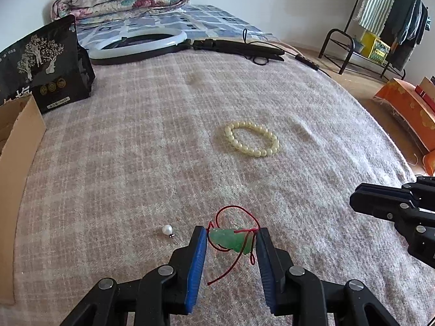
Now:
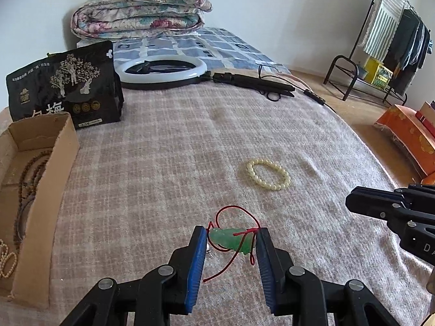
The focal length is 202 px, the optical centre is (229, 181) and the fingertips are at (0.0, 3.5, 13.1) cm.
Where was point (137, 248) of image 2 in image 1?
[90, 234]
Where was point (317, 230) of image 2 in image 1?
[315, 205]
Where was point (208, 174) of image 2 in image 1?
[177, 141]
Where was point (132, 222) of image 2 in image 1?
[87, 203]
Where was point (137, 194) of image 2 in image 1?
[95, 171]
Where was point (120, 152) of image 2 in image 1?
[84, 127]
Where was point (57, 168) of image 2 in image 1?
[16, 152]
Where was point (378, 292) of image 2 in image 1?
[390, 282]
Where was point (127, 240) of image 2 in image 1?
[81, 225]
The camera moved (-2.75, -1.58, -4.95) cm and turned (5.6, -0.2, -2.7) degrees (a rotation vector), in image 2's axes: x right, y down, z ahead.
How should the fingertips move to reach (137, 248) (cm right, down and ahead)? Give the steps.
Same point in image 1: (90, 234)
Lens distortion: too large to triangulate
Estimated depth ~ 18.7 cm
Right of the camera ~ -9.7 cm
Down from the camera ~ 7.0 cm
From the fingertips = (right, down, depth) - fingertips = (-9.7, 7.0, 18.7) - (0.0, 3.5, 13.1) = (-9.7, 3.5, 5.6) cm
Would closing now pinch that exact spot? no
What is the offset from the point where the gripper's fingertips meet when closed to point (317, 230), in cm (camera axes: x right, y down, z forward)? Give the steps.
Same point in image 1: (315, 205)
Lens distortion: too large to triangulate
Estimated depth ~ 24.3 cm
Right of the camera ~ 11.7 cm
Down from the camera ~ 6.4 cm
From the fingertips = (right, down, depth) - fingertips = (11.7, 6.4, 24.3) - (0.0, 3.5, 13.1) = (11.7, 2.9, 11.2) cm
Would closing now pinch that exact spot? no
